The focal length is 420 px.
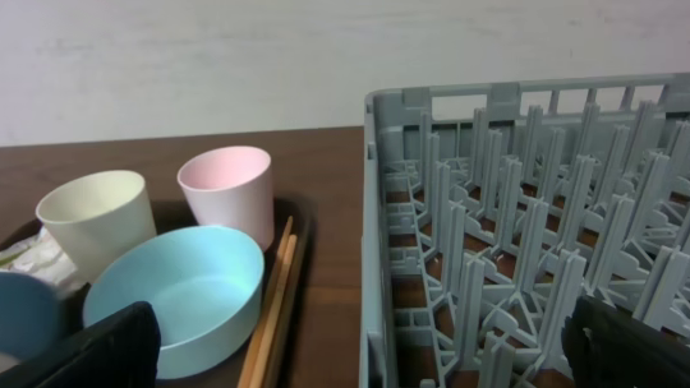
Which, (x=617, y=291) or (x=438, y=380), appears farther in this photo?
(x=617, y=291)

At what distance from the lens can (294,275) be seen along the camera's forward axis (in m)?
0.35

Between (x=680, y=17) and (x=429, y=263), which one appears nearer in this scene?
(x=429, y=263)

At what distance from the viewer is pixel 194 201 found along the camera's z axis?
327mm

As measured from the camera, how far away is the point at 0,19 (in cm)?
57.3

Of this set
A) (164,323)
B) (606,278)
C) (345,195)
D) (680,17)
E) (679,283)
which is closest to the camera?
(679,283)

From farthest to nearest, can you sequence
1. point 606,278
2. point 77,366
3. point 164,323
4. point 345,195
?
point 345,195 > point 164,323 > point 606,278 > point 77,366

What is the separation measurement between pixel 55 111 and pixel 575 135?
72.0cm

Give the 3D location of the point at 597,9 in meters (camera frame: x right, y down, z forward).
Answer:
(0.328, -0.240, 0.521)

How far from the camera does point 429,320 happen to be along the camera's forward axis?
286mm

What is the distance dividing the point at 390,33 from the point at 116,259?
424 millimetres

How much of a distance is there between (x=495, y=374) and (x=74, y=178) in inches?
22.20

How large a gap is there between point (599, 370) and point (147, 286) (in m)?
0.32

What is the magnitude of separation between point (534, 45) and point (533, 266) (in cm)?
38.4

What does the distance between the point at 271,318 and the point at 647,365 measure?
0.26 meters

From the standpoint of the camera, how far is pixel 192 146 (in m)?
0.61

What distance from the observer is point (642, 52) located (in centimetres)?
54.5

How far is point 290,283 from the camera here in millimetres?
337

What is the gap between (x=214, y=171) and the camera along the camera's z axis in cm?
37.3

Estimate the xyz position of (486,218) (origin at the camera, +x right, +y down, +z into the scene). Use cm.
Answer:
(13.9, 2.4, 40.4)

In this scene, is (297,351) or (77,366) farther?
(297,351)

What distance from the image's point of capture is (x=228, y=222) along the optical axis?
33.9cm

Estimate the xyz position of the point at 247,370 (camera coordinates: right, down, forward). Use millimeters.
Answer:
(-62, 112, 267)
